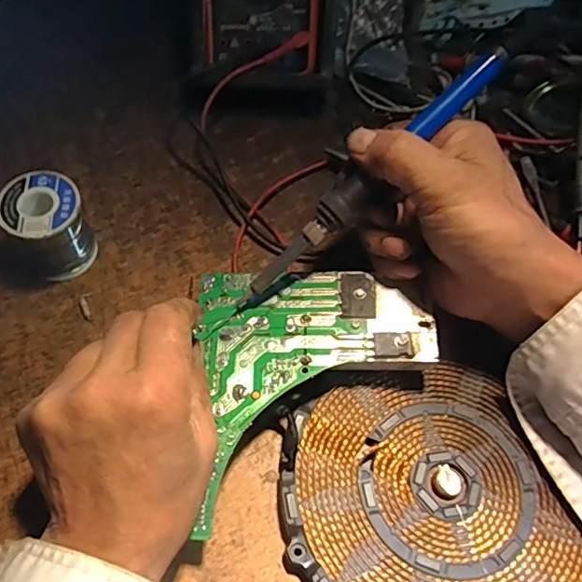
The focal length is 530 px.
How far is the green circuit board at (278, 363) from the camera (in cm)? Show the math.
Edges: (204, 275), (203, 542)
Actual size across the line of sight ≈ 15.2 cm
Size in pixels = √((204 − 203)² + (542 − 275)²) = 267 px
Distance from the camera = focal length × actual size / size in pixels = 530 × 15.2 / 267 = 30.2 cm
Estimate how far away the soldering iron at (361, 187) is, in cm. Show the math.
Edges: (502, 47), (243, 306)
Actual size across the line of sight ≈ 20.6 cm
Size in pixels = √((502 − 243)² + (306 − 47)²) = 366 px
Distance from the camera = focal length × actual size / size in pixels = 530 × 20.6 / 366 = 29.8 cm
